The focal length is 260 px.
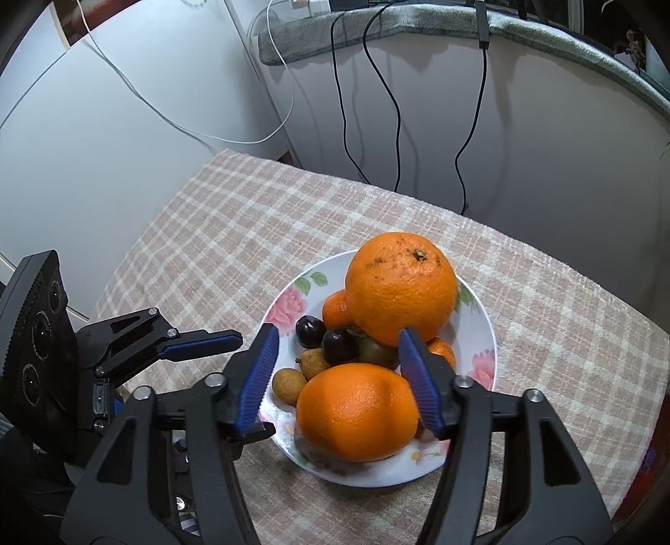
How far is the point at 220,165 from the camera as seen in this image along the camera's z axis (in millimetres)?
416

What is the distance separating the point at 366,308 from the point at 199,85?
19.95 inches

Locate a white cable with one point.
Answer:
[239, 142]

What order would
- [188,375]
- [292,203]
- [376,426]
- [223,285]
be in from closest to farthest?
[376,426]
[188,375]
[223,285]
[292,203]

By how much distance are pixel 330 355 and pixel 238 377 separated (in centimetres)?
9.9

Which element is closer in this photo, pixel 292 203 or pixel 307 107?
pixel 292 203

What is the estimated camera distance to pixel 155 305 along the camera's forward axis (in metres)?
0.278

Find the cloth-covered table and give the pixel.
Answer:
(209, 234)

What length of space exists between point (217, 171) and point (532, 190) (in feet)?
1.761

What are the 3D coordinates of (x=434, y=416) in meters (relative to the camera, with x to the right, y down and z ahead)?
(0.029, 0.045, 0.063)

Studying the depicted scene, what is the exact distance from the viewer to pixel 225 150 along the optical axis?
1.469 ft

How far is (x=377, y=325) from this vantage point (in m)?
0.142

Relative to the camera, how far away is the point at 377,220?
0.266 m

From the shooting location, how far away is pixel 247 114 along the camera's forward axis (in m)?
0.474

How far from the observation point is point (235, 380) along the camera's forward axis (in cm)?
7.4

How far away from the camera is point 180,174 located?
16.34 inches

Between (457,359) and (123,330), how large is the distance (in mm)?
237

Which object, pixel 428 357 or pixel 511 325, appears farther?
pixel 511 325

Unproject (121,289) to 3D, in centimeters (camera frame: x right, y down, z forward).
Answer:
(-36.1, 4.2, 31.8)
